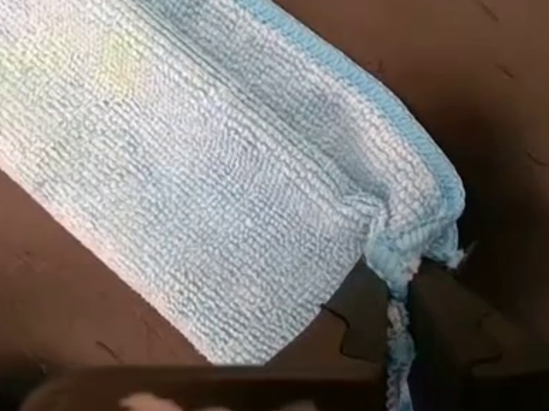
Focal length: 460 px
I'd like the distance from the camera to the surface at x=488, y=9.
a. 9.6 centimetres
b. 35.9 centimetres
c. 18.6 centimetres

a

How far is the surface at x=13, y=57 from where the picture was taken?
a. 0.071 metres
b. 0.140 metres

b

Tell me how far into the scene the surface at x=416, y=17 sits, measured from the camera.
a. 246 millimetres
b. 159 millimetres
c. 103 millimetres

c

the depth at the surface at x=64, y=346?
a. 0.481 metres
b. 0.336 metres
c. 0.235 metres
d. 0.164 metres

d

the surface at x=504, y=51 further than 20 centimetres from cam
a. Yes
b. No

b

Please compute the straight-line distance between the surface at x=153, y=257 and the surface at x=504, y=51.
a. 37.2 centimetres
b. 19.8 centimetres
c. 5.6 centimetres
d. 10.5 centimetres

d

